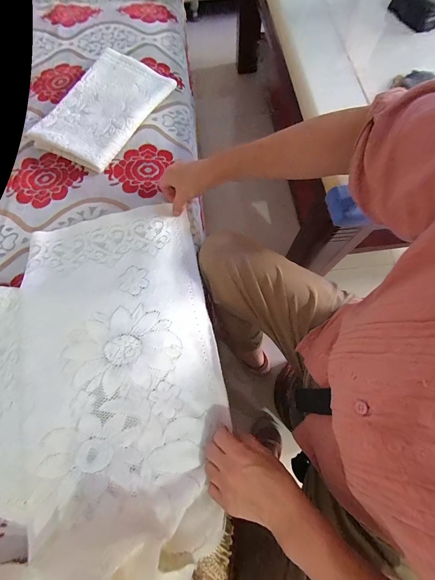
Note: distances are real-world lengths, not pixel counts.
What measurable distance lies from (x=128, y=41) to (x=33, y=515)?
1.014 metres

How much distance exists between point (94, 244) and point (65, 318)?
0.150 metres

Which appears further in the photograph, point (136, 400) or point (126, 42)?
point (126, 42)

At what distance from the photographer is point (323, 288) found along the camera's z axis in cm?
45.3

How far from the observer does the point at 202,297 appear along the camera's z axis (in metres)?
0.452

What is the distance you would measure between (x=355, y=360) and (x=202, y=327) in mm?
247

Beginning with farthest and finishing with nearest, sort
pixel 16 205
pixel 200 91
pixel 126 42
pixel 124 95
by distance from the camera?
pixel 200 91 > pixel 126 42 > pixel 124 95 > pixel 16 205

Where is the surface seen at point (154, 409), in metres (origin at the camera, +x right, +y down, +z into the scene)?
(-0.095, 0.181, 0.364)

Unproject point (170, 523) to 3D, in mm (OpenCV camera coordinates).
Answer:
(-61, 298, 308)

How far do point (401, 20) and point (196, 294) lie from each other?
75.8 centimetres

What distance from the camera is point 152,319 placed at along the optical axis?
0.409 m

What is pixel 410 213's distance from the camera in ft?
0.798

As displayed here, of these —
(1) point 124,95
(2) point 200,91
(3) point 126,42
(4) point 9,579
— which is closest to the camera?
(4) point 9,579

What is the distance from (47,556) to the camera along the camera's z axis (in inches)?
11.30

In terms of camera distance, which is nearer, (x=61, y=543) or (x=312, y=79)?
(x=61, y=543)

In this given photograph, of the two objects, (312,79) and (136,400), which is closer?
(136,400)

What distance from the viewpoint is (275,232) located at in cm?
107.2

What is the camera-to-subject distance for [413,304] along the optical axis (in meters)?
0.212

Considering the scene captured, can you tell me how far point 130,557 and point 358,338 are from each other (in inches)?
13.60

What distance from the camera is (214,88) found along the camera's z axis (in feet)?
4.314

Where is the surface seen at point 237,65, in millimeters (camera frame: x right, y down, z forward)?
(97, -1092, 1173)

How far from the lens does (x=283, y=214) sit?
1.007 metres

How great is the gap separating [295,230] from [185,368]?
855 mm
